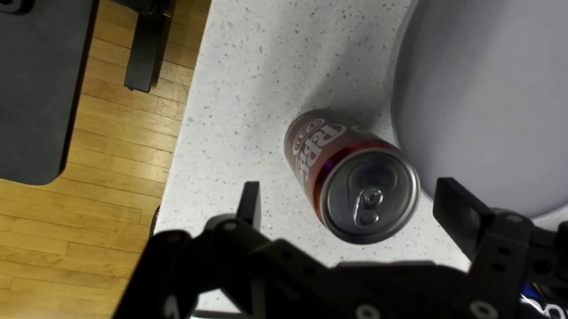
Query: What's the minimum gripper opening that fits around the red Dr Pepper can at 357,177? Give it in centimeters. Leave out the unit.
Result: 4.9
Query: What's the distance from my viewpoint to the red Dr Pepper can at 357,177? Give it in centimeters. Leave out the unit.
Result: 15.9
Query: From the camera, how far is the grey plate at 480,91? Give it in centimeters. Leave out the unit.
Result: 27.0
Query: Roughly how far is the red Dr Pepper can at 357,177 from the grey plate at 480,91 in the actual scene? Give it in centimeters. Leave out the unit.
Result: 17.9
